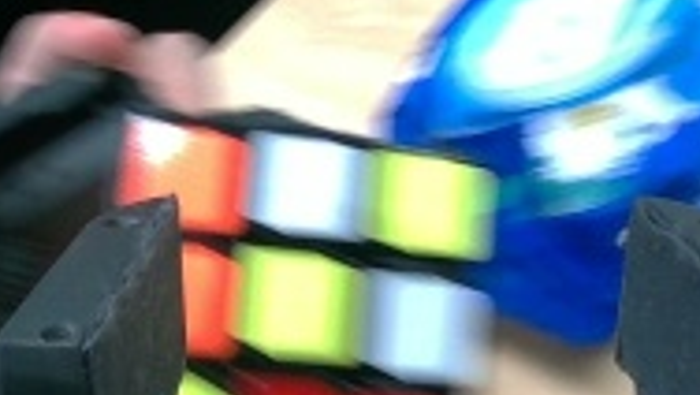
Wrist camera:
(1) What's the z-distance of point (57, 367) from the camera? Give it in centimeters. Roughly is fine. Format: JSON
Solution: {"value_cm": 6}
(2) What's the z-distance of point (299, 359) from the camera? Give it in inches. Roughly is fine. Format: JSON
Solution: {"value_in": 5}
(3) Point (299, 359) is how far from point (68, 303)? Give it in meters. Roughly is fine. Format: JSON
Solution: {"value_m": 0.05}
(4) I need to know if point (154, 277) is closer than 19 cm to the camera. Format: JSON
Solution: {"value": true}
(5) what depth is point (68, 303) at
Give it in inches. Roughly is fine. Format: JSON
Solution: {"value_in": 3}
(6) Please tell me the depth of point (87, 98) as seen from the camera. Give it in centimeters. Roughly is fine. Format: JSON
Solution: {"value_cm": 18}
